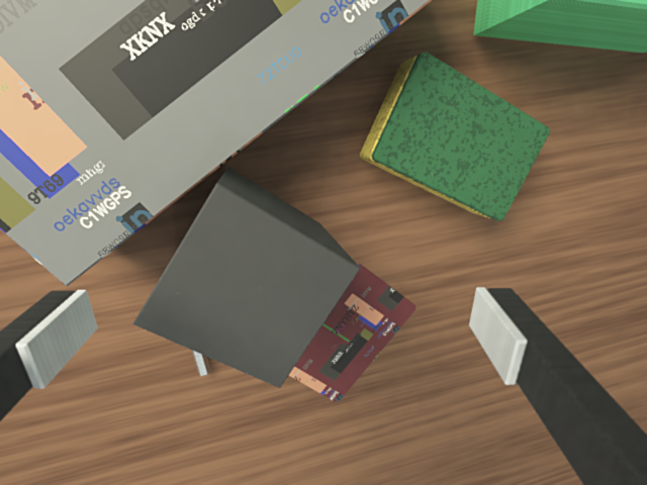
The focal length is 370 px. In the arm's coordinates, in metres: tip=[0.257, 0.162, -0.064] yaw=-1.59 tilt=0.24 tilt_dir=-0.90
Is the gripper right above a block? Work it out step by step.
Block: at (249, 282)
Going straight down, the gripper lands at: (275, 270)
Error right in the image ≈ -0.009 m
Error up in the image ≈ -0.003 m
Image right, in the arm's axes = (cos(yaw), sin(yaw)) = (cos(-1.59), sin(-1.59)) = (-0.019, -1.000)
Image up, in the arm's axes = (-sin(yaw), cos(yaw)) = (1.000, -0.019)
Move = error right × image right + error up × image up = -0.009 × (-0.019, -1.000) + (-0.003) × (1.000, -0.019) = (-0.003, 0.009) m
Goal = tip + move = (0.257, 0.162) + (-0.003, 0.009) = (0.254, 0.171) m
Distance to move = √((-0.003)² + 0.009²) = 0.009 m
Lined up (within 0.02 m)? 0.009 < 0.02, so yes
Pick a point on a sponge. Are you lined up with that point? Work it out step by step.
Sponge: at (454, 137)
Going straight down, the gripper lands at: (275, 270)
Error right in the image ≈ 0.098 m
Error up in the image ≈ 0.047 m
Image right, in the arm's axes = (cos(yaw), sin(yaw)) = (cos(-1.59), sin(-1.59)) = (-0.019, -1.000)
Image up, in the arm's axes = (-sin(yaw), cos(yaw)) = (1.000, -0.019)
Move = error right × image right + error up × image up = 0.098 × (-0.019, -1.000) + 0.047 × (1.000, -0.019) = (0.045, -0.099) m
Goal = tip + move = (0.257, 0.162) + (0.045, -0.099) = (0.302, 0.063) m
Distance to move = √(0.045² + (-0.099)²) = 0.109 m
Lined up (within 0.02 m)? 0.109 ≥ 0.02, so no
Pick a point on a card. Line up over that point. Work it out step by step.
Card: at (352, 335)
Going straight down, the gripper lands at: (275, 270)
Error right in the image ≈ 0.053 m
Error up in the image ≈ -0.077 m
Image right, in the arm's axes = (cos(yaw), sin(yaw)) = (cos(-1.59), sin(-1.59)) = (-0.019, -1.000)
Image up, in the arm's axes = (-sin(yaw), cos(yaw)) = (1.000, -0.019)
Move = error right × image right + error up × image up = 0.053 × (-0.019, -1.000) + (-0.077) × (1.000, -0.019) = (-0.078, -0.052) m
Goal = tip + move = (0.257, 0.162) + (-0.078, -0.052) = (0.179, 0.110) m
Distance to move = √((-0.078)² + (-0.052)²) = 0.094 m
Already lined up (within 0.02 m)? 0.094 ≥ 0.02, so no
